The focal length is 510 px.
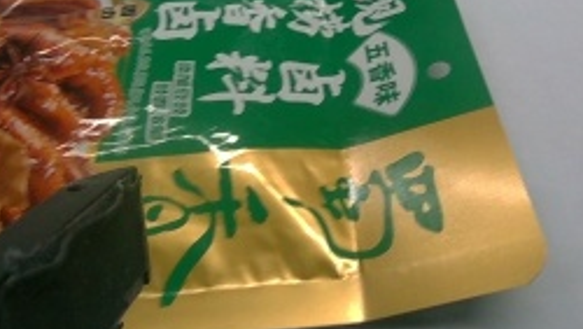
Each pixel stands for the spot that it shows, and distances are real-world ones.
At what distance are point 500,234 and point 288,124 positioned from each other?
0.265 ft

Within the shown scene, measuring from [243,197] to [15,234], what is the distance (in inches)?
3.84

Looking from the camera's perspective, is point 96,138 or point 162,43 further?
point 162,43

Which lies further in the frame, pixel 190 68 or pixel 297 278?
pixel 190 68

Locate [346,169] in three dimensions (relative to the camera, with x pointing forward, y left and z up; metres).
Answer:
(0.170, -0.019, -0.001)

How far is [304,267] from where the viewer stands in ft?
0.505

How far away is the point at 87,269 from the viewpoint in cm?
7.4

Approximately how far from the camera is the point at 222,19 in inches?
8.26

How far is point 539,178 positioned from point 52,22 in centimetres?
20.3

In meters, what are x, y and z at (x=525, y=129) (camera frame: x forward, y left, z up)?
(0.186, -0.091, 0.014)

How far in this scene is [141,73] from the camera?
19.7 centimetres

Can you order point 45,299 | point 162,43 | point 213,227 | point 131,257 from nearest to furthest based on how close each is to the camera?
point 45,299 → point 131,257 → point 213,227 → point 162,43

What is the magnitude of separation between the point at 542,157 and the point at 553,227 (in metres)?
0.029

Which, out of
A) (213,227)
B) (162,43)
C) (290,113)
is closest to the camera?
(213,227)

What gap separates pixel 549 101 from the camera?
0.193m

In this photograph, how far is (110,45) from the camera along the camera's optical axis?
207 mm

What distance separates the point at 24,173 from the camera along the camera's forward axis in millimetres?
176

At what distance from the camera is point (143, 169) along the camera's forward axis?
17.4 cm

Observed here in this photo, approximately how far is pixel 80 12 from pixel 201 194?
0.354 ft

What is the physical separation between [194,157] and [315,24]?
0.078 meters

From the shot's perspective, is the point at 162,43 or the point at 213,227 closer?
the point at 213,227

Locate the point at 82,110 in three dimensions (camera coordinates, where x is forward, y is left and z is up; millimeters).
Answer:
(189, 73, 19)

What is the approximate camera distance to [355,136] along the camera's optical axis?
0.574 ft
